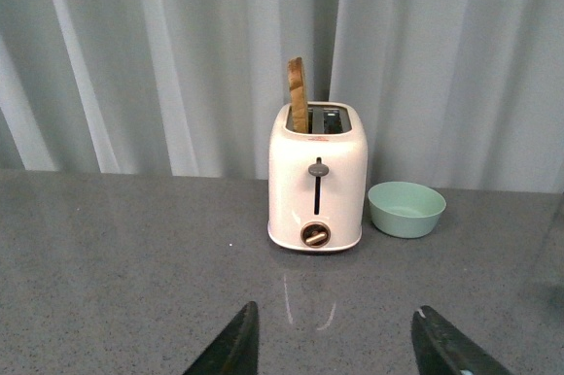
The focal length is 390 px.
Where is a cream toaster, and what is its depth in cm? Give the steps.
Location: (318, 166)
Edges: (268, 175), (366, 177)
Span in pixels = √((366 - 268)² + (177 - 175)²) = 98 px
True span ≈ 12.5 cm
Depth = focal length × true span / span in pixels = 390 × 12.5 / 98 = 49.7 cm
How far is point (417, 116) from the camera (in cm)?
68.3
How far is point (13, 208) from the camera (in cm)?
66.5
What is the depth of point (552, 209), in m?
0.688
